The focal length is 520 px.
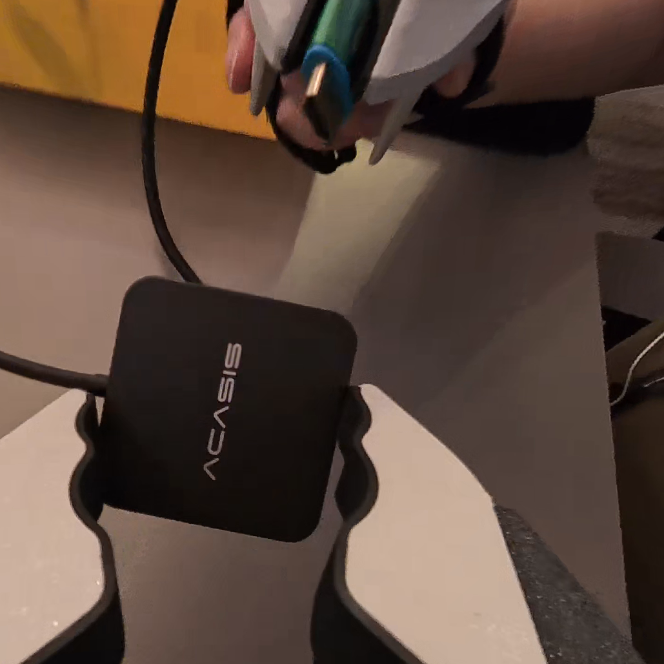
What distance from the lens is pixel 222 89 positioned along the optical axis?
0.348 m

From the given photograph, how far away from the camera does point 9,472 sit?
8.2 centimetres

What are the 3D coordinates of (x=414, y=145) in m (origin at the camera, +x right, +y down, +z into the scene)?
(0.051, -0.123, 0.406)

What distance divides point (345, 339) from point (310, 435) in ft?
0.083

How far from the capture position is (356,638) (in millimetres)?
65

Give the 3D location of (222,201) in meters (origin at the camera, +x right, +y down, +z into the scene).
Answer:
(-0.072, -0.081, 0.345)

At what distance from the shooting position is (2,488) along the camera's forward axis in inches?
3.07

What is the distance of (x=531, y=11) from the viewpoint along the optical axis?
36.2 cm

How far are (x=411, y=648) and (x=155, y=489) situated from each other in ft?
0.260

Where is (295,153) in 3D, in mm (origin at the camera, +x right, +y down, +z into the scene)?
(-19, -77, 253)

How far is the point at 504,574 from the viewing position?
0.258 feet

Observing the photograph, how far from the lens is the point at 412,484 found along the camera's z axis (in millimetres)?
96

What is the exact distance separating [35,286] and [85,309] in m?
0.034

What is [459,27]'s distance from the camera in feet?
0.478

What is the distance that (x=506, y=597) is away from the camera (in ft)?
0.244
